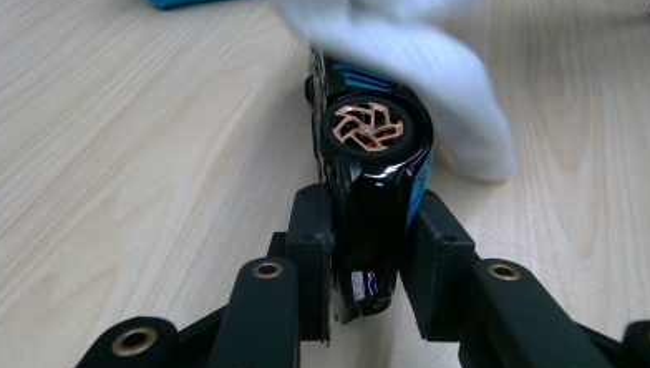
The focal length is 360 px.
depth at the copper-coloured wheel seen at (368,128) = 71mm
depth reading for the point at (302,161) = 165mm
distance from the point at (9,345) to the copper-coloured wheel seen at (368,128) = 140mm
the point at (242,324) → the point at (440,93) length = 79mm
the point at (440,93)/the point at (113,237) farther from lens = the point at (113,237)
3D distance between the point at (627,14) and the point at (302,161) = 239mm
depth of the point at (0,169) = 169mm
